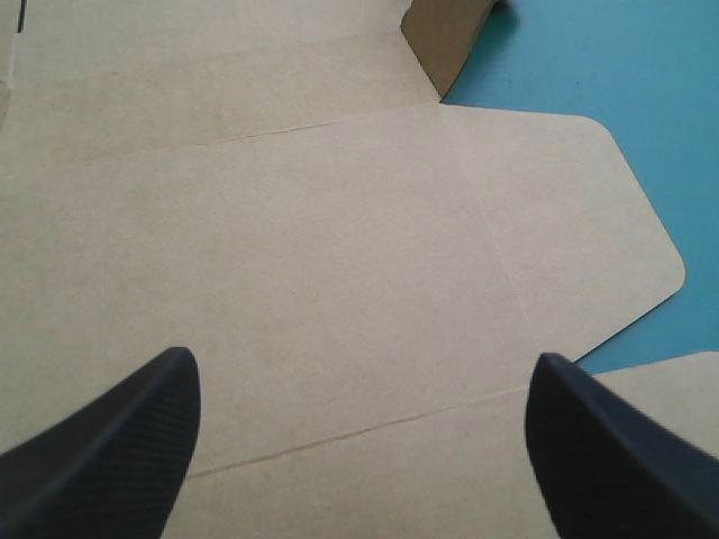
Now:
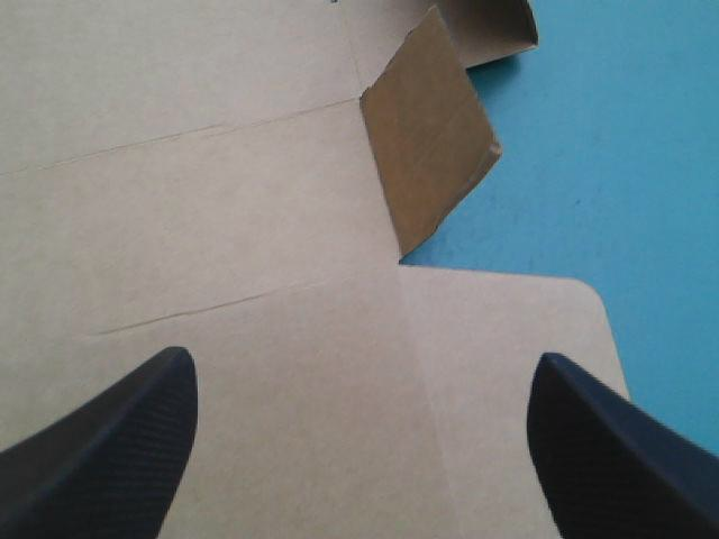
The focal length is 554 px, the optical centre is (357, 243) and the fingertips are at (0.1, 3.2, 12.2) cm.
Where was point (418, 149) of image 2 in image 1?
[450, 12]
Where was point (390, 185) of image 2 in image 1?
[428, 58]
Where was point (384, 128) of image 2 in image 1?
[422, 21]
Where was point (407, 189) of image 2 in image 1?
[443, 47]
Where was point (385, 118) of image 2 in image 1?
[423, 14]
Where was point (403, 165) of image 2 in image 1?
[438, 31]
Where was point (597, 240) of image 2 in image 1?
[597, 104]
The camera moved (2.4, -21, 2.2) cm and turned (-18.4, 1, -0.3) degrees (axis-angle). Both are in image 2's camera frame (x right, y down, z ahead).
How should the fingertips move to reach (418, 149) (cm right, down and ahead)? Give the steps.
Same point in image 1: (450, 12)
Lens distortion: small
Corrected for the turn = (450, 12) rotated by (18.4, -1, 0.3) degrees = (462, -237)
Disparity in y = -237 − 149 = -386 px
Pixels from centre = -237 − 243 = -480 px
Depth = (focal length × move down − pixels from centre × move ahead) / disparity = (554 × (-21) − (-480) × 2.2) / (-386) = (-11634 − (-1056)) / (-386) = -10578 / (-386) = 27.4 cm
Right of the camera = (x − centre x) × depth / focal length = (418 − 357) × 27.4 / 554 = 3.0 cm
Down from the camera = (y − centre y) × depth / focal length = (149 − 243) × 27.4 / 554 = -4.6 cm
Offset = (right, down, depth) − fingertips = (3.0, -4.6, 27.4) − (0.1, 3.2, 12.2) = (2.9, -7.8, 15.2) cm
Between the fingers? no
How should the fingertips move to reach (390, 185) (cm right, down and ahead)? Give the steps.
Same point in image 1: (428, 58)
Lens distortion: small
Corrected for the turn = (428, 58) rotated by (18.4, -1, 0.3) degrees = (432, -171)
Disparity in y = -171 − 185 = -356 px
Pixels from centre = -171 − 243 = -414 px
Depth = (focal length × move down − pixels from centre × move ahead) / disparity = (554 × (-21) − (-414) × 2.2) / (-356) = (-11634 − (-910.8)) / (-356) = -10723.2 / (-356) = 30.1 cm
Right of the camera = (x − centre x) × depth / focal length = (390 − 357) × 30.1 / 554 = 1.8 cm
Down from the camera = (y − centre y) × depth / focal length = (185 − 243) × 30.1 / 554 = -3.2 cm
Offset = (right, down, depth) − fingertips = (1.8, -3.2, 30.1) − (0.1, 3.2, 12.2) = (1.7, -6.4, 17.9) cm
Between the fingers? no
